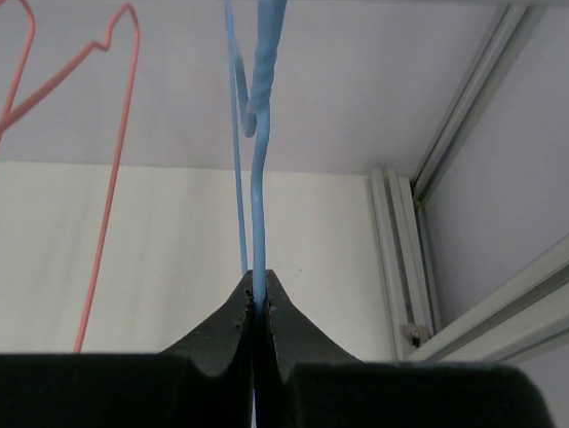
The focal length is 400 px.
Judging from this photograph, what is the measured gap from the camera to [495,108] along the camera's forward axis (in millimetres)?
471

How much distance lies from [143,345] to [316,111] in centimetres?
38.5

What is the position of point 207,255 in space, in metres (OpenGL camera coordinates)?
(-0.111, -0.060, -0.579)

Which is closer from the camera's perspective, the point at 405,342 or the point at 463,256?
the point at 405,342

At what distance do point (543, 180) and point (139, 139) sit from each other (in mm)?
520

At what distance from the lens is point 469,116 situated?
0.521 m

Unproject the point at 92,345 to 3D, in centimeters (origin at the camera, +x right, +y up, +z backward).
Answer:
(-24.8, -16.9, -50.4)

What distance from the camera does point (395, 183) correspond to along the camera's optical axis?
63.9cm

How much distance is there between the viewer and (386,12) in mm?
433

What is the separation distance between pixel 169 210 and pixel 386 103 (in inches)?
13.83

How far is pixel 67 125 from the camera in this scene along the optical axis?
1.909 ft

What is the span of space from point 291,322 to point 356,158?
562 mm

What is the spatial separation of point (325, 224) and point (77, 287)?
367 mm

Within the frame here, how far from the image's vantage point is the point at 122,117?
55.3cm

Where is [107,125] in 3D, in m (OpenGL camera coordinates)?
(-0.260, 0.130, -0.581)

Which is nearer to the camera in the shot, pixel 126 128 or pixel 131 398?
pixel 131 398

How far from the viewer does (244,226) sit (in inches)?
23.55

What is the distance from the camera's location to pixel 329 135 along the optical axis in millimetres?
593

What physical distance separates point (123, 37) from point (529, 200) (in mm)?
469

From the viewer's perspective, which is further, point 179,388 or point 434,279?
point 434,279

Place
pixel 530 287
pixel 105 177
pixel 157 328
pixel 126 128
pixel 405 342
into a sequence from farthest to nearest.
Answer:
pixel 105 177
pixel 126 128
pixel 157 328
pixel 405 342
pixel 530 287

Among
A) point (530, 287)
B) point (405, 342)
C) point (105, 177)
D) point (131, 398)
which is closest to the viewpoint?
point (131, 398)

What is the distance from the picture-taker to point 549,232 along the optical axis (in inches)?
14.34
